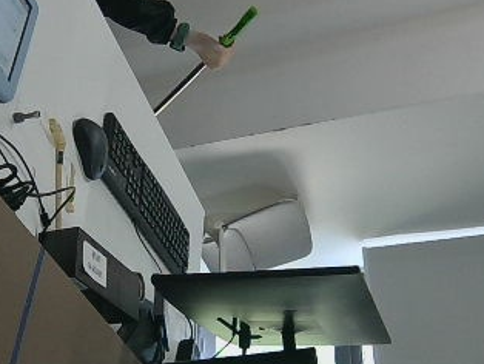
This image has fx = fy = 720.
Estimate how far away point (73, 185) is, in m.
1.201
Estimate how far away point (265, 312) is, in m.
1.202
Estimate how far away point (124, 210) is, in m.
1.395
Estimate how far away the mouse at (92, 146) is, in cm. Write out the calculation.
Real size ≈ 10.2 cm
Opposite edges: (85, 119), (100, 176)
Size in the image = √((100 - 85)² + (176 - 119)²) = 59 px
Depth = focal length × real size / size in the image = 720 × 10.2 / 59 = 124.5 cm
